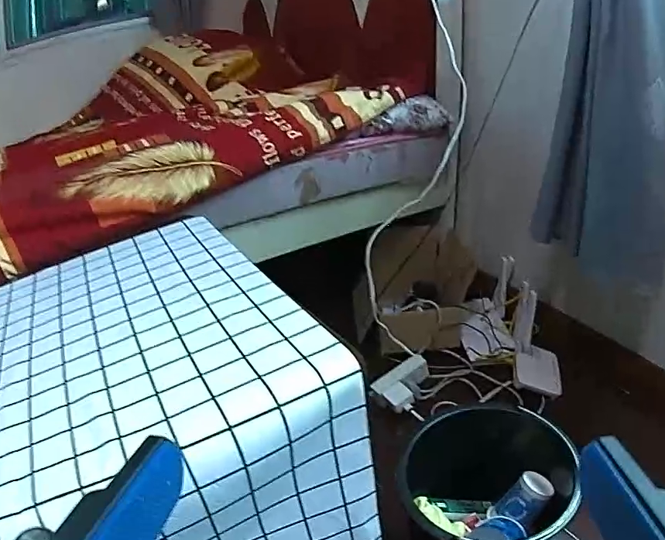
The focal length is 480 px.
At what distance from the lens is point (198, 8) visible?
1976mm

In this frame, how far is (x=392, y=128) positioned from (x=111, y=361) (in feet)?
2.803

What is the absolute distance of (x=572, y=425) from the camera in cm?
85.5

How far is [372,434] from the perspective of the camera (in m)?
0.900

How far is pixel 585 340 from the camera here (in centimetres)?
102.5

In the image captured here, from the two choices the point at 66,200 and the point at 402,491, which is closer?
the point at 402,491

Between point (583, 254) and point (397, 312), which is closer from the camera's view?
point (583, 254)

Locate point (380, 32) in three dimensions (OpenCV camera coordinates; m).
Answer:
(0.128, -0.706, 1.276)

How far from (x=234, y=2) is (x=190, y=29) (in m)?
0.263

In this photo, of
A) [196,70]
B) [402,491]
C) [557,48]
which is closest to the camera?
[402,491]

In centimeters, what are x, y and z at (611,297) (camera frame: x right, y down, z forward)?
(64.1, 5.5, 95.4)

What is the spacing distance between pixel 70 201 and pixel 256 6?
1650mm

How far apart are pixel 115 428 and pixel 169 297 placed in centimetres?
21.9

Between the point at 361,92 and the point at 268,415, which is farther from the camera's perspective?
the point at 361,92

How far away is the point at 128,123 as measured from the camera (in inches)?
46.29

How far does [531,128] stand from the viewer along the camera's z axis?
1018mm

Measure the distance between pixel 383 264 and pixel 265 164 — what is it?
488 millimetres

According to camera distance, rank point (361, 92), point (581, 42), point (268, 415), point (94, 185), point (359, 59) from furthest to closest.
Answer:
1. point (359, 59)
2. point (361, 92)
3. point (94, 185)
4. point (581, 42)
5. point (268, 415)

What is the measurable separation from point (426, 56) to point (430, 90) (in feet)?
0.311

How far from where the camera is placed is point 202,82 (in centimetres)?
152.9

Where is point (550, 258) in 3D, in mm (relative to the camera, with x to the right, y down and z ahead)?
(535, -34, 1084)

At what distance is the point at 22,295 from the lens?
617mm

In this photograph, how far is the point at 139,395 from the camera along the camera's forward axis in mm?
404
